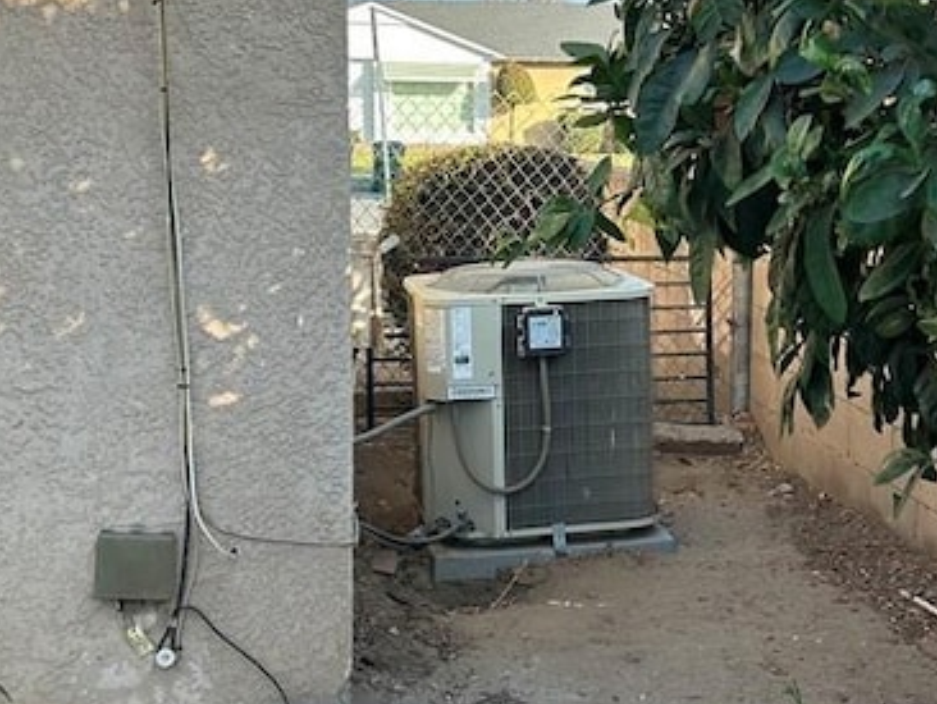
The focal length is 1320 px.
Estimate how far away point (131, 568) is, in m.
3.377
